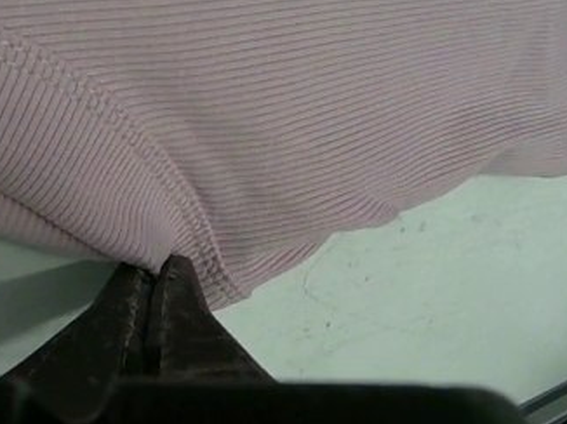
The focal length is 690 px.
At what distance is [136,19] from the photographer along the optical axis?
0.117 m

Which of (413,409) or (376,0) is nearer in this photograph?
(413,409)

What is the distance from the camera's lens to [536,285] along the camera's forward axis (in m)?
0.304

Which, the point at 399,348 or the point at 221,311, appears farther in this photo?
the point at 399,348

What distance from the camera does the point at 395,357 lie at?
0.832ft

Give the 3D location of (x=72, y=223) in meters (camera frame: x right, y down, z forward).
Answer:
(-0.039, 0.002, 0.123)

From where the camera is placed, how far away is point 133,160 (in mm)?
128

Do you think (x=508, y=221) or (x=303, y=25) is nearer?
(x=303, y=25)

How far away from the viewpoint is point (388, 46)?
0.164 meters

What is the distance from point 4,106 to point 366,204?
0.339 feet

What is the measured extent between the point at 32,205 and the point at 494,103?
0.138 meters

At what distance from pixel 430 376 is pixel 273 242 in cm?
14.1

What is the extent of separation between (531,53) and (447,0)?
46 mm

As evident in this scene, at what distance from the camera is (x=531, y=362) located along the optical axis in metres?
0.352

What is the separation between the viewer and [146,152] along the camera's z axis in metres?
0.131

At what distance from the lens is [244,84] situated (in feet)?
0.455

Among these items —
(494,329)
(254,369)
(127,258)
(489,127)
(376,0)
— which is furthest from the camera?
(494,329)

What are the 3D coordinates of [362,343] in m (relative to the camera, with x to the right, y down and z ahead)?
(0.025, 0.043, 0.232)

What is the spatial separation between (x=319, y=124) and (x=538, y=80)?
8.8 cm

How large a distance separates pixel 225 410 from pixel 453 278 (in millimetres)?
225

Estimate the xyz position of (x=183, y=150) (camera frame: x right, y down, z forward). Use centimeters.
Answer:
(-2.1, -1.3, 13.8)

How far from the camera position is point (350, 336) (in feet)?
0.738

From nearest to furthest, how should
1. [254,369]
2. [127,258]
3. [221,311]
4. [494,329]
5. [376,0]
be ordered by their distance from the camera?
1. [254,369]
2. [127,258]
3. [376,0]
4. [221,311]
5. [494,329]
